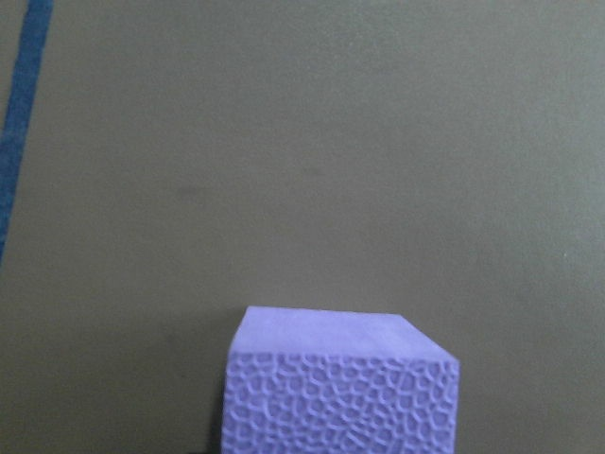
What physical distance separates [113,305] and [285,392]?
0.294ft

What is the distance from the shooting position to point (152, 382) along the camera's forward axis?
0.168 metres

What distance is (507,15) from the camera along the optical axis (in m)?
0.176

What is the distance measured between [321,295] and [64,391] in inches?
4.13

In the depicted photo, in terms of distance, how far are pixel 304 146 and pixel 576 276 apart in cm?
12.3

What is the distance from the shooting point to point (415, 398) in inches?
4.42

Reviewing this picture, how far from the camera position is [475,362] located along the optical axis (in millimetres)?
175

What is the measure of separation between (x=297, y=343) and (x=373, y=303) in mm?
60

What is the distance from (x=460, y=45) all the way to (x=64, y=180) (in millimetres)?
164

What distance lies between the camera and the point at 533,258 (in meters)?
0.177

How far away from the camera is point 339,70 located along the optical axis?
17.3cm

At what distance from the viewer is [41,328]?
0.166m

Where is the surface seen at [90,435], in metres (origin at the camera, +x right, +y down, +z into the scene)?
(-0.082, 0.080, 0.167)

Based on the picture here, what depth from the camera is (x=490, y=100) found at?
6.92 inches

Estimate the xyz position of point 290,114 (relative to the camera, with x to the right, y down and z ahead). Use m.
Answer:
(-0.005, -0.043, 0.172)

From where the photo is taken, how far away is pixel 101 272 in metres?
0.167

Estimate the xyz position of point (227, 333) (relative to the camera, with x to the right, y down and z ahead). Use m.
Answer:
(-0.030, 0.042, 0.170)
